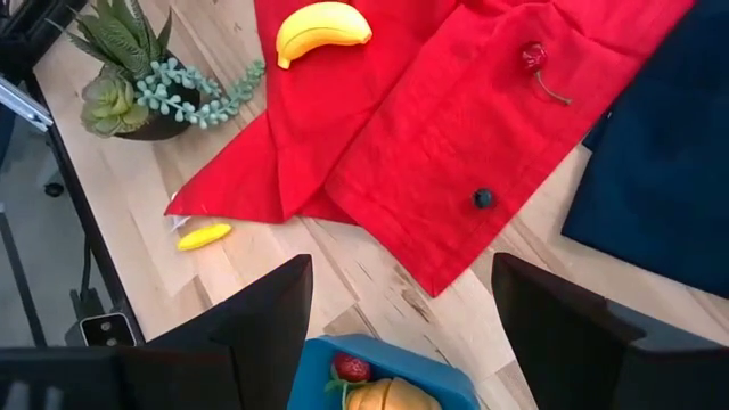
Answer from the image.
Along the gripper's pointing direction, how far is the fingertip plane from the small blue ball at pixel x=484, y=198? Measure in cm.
About 16.0 cm along the axis.
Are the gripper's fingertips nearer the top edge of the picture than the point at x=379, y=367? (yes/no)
Yes.
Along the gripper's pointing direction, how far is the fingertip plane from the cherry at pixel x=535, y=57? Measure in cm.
About 19.3 cm along the axis.
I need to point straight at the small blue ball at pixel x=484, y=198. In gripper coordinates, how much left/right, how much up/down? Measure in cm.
The alignment correction needed for the small blue ball at pixel x=484, y=198 in gripper coordinates is 7.2 cm to the right and 3.5 cm down.
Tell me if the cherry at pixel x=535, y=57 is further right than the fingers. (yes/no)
Yes
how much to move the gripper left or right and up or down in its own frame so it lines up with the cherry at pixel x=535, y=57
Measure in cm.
The alignment correction needed for the cherry at pixel x=535, y=57 in the gripper's frame is 10.9 cm to the right and 6.3 cm up.
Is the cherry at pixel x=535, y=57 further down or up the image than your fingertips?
The cherry at pixel x=535, y=57 is further up in the image.
